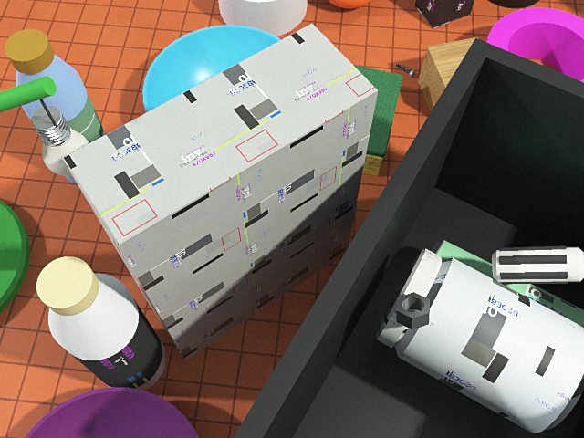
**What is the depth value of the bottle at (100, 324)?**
363mm

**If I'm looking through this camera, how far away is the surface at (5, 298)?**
497mm

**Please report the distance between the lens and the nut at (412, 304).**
384mm

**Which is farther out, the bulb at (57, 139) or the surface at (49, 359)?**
The surface at (49, 359)

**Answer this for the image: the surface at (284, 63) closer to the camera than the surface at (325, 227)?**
Yes

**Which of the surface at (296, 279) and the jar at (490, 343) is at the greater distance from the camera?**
The surface at (296, 279)

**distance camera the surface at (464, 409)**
466mm

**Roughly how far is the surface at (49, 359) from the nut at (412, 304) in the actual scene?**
288mm

